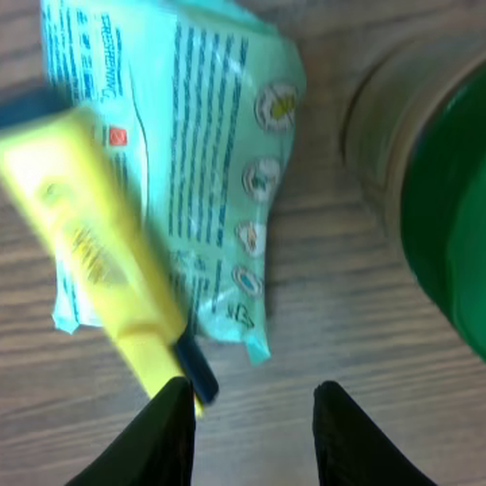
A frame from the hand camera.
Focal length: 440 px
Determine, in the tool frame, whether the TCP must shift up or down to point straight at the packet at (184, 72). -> up
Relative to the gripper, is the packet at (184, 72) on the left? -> yes
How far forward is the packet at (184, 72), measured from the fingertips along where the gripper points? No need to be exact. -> 0.04 metres
